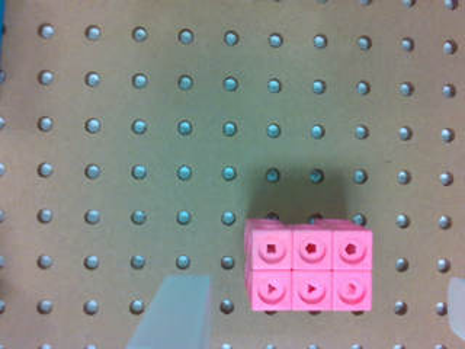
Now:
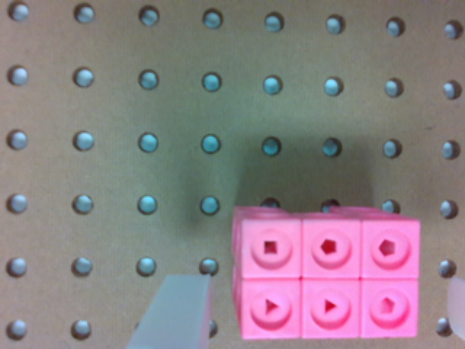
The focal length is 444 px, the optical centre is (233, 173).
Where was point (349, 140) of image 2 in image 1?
[329, 170]
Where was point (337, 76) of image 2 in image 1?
[320, 124]
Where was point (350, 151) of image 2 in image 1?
[330, 179]
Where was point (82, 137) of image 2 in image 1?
[137, 169]
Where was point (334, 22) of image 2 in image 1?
[318, 84]
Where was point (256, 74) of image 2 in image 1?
[261, 123]
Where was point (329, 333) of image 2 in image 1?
[310, 307]
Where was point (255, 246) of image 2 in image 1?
[260, 248]
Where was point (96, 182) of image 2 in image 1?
[147, 201]
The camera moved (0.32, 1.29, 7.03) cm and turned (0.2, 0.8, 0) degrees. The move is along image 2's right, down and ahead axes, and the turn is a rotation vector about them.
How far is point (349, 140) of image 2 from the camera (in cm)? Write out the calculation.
Same point in image 1: (329, 170)
Lens distortion: small
With the camera's turn undone = (329, 170) rotated by (-0.2, -0.8, 0) degrees = (323, 172)
Parallax in y = 172 - 140 = 32 px
Pixels from centre = 172 - 173 = -1 px
Depth = (focal length * move down - pixels from centre * move ahead) / parallax = (444 * 1.29 - (-1) * 7.03) / 32 = (572.76 - (-7.03)) / 32 = 579.79 / 32 = 18.1 cm
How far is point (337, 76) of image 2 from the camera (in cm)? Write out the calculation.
Same point in image 1: (320, 124)
Lens distortion: small
With the camera's turn undone = (320, 124) rotated by (-0.2, -0.8, 0) degrees = (314, 126)
Parallax in y = 126 - 76 = 50 px
Pixels from centre = 126 - 173 = -47 px
Depth = (focal length * move down - pixels from centre * move ahead) / parallax = (444 * 1.29 - (-47) * 7.03) / 50 = (572.76 - (-330.41)) / 50 = 903.17 / 50 = 18.1 cm
